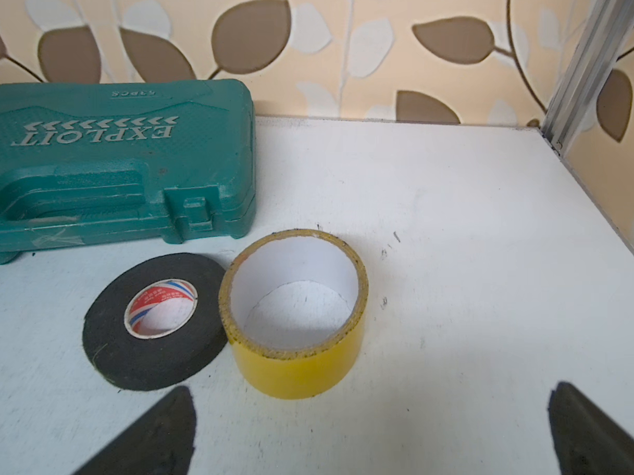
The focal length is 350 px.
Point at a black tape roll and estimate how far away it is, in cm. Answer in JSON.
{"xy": [144, 362], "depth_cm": 21.0}
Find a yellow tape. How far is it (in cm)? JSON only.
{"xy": [300, 373], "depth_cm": 19.9}
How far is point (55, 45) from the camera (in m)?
0.410
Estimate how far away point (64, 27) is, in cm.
40.0
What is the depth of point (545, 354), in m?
0.260
